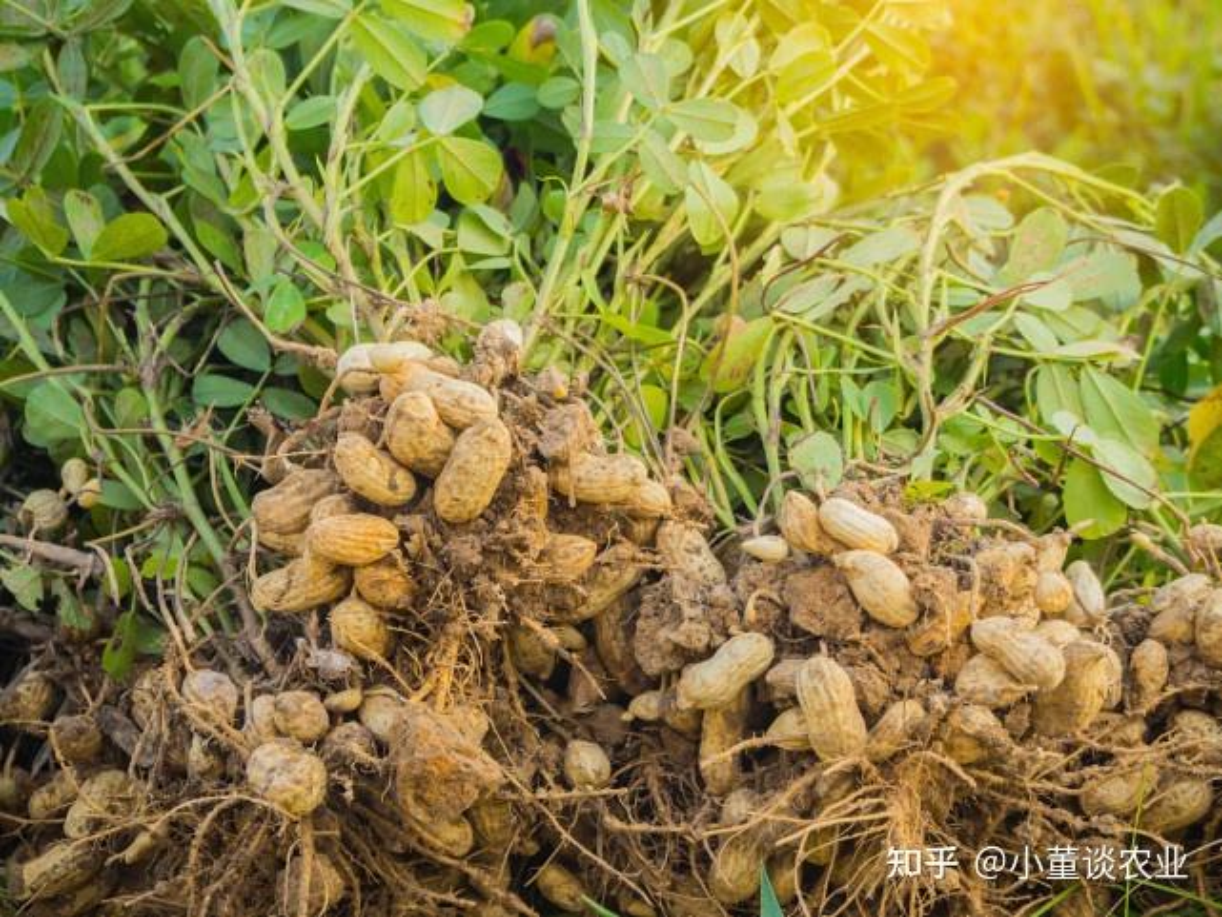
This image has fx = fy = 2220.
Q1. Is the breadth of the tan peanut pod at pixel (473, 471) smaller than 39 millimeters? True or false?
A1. True

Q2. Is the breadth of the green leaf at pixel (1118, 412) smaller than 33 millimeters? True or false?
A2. True

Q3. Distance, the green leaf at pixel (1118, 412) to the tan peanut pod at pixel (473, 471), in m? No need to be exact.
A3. About 0.24 meters

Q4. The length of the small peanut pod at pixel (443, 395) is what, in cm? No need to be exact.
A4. About 3 centimeters

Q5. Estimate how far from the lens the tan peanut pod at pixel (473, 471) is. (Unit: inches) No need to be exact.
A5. About 25 inches

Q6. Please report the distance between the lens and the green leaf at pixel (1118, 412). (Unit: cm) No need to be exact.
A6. About 74 centimeters

